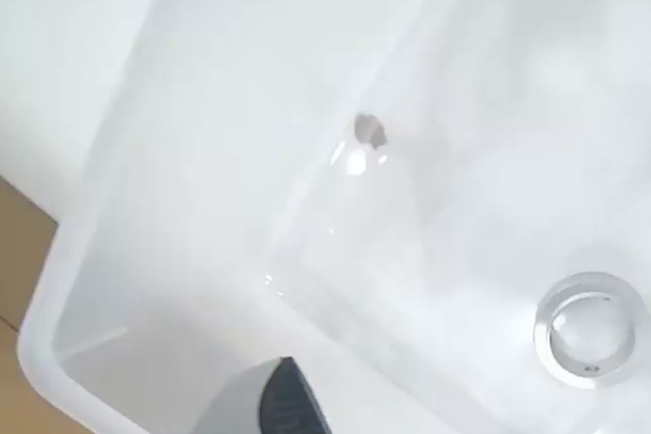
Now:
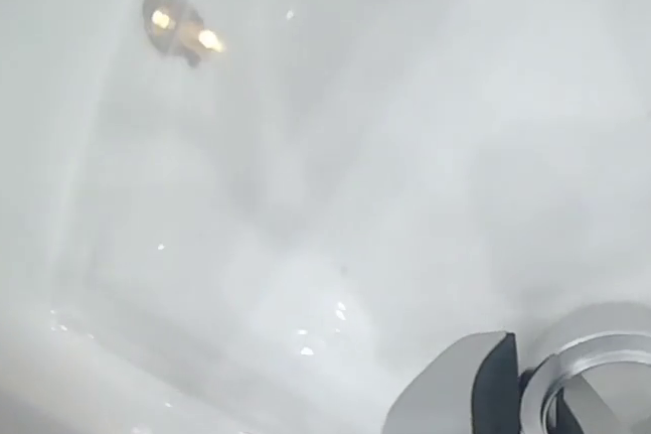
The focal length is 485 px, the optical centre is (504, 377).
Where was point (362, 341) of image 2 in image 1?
[444, 302]
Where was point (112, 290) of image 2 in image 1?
[305, 269]
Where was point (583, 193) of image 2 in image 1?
[570, 211]
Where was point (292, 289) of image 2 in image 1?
[407, 268]
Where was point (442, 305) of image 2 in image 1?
[492, 278]
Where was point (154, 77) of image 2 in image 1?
[356, 153]
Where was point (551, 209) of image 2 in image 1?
[553, 220]
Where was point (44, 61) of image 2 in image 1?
[301, 144]
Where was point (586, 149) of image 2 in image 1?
[570, 188]
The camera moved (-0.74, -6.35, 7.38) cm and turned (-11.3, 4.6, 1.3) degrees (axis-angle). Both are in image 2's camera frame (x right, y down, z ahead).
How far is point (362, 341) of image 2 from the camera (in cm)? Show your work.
Same point in image 1: (444, 302)
Lens distortion: small
Corrected for the turn = (444, 302) rotated by (11.3, -4.6, -1.3) degrees = (397, 200)
Shift in y = 200 − 341 = -141 px
Pixels from centre = 200 − 377 = -177 px
Depth = (focal length × move down − pixels from centre × move ahead) / shift = (485 × (-6.35) − (-177) × 7.38) / (-141) = (-3079.75 − (-1306.26)) / (-141) = -1773.49 / (-141) = 12.6 cm
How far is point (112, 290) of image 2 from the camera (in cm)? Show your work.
Same point in image 1: (305, 269)
Lens distortion: too large to triangulate
Depth ≈ 11.7 cm
